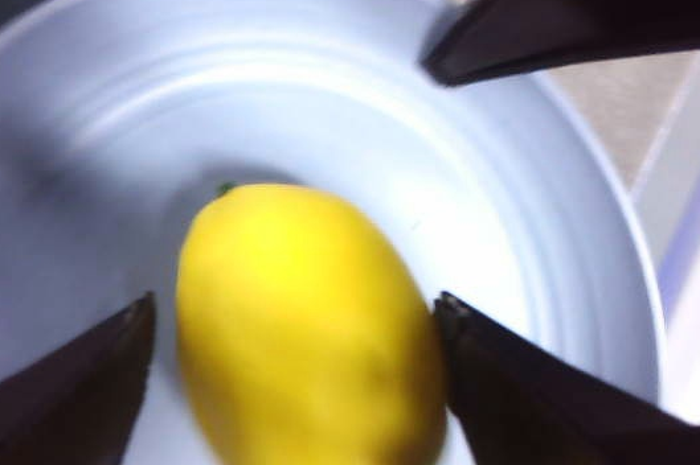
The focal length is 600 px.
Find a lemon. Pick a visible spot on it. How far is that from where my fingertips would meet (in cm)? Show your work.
Where the fingertips would meet: pixel (301, 336), depth ≈ 12.3 cm
Lemon: pixel (307, 342), depth ≈ 9.9 cm
Forward = object depth - fingertip depth = 9.9 - 12.3 = -2.4 cm
Right of the fingertips ≈ 0.1 cm
Down from the fingertips ≈ -0.5 cm
Distance = √(forward² + right² + down²) = √((-2.4)² + 0.1² + (-0.5)²) = 2.5 cm
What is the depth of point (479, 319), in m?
0.10
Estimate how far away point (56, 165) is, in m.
0.19
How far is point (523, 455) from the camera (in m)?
0.07
